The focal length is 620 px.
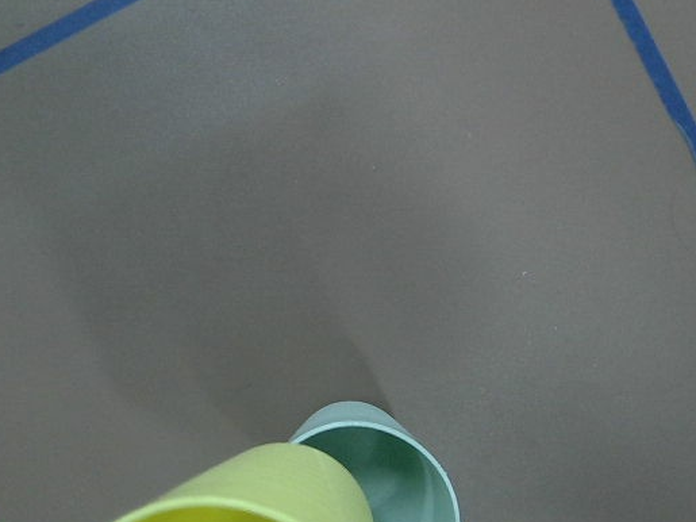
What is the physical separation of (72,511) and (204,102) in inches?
8.50

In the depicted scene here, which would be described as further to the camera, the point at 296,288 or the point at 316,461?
the point at 296,288

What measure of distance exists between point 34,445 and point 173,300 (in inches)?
3.99

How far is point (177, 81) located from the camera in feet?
1.02

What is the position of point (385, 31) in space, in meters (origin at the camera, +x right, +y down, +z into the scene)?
(0.019, -0.113, 0.312)

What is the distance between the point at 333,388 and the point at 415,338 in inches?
1.89

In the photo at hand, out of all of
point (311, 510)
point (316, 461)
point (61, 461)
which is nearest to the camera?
point (311, 510)

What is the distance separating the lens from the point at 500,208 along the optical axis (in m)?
0.31

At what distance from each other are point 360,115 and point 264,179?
2.25 inches

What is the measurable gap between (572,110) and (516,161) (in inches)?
1.46

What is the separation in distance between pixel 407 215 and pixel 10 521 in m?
0.25

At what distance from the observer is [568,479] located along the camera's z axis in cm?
31.1

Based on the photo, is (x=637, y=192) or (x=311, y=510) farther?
(x=637, y=192)

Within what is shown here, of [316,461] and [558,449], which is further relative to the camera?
[558,449]

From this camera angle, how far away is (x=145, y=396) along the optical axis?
0.31 meters

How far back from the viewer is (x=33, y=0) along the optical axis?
1.013ft

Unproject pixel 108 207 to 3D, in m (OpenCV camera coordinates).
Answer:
(-0.119, -0.027, 0.309)

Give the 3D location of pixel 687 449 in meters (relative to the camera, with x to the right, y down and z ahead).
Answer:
(0.169, 0.094, 0.313)

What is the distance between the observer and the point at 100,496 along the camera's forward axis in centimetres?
30.6

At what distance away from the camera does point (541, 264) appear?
0.31 meters

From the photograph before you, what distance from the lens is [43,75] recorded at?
30.8 centimetres

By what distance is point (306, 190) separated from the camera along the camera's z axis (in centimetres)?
31.1

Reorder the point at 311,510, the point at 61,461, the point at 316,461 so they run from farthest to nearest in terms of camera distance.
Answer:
the point at 61,461 → the point at 316,461 → the point at 311,510
